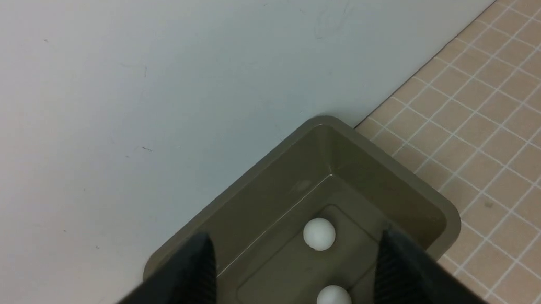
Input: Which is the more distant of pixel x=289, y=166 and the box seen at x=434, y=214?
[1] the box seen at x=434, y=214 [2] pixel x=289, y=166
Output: [2] pixel x=289, y=166
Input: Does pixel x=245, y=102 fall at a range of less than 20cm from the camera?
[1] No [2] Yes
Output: [1] No
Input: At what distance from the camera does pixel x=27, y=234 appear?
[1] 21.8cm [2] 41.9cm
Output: [2] 41.9cm
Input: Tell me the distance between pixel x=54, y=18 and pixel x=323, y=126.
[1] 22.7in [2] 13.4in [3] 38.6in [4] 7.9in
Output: [2] 13.4in
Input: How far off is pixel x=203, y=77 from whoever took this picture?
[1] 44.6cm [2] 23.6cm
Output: [1] 44.6cm
